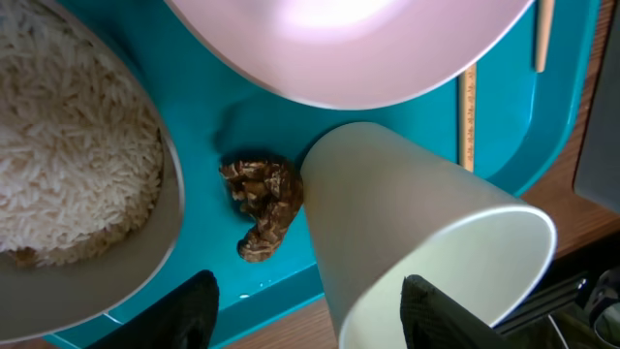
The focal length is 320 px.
Question: If the gripper wants to line up with the white cup seen at (408, 217), which way should it move laterally?
Answer: right

Question: For the bowl seen at (54, 297) to reach the teal tray seen at (225, 116), which vertical direction in the image does it need to move?
Answer: up

Question: Keeping the bowl seen at (54, 297) still, would the gripper need to go left to be in line with it?
Answer: yes

Question: In screen terms, is the teal tray seen at (225, 116) up or down from the white cup seen at (408, 217)?
Answer: up

Question: As pictured, is the teal tray seen at (225, 116) to the left or the right of the gripper fingers?
Answer: left

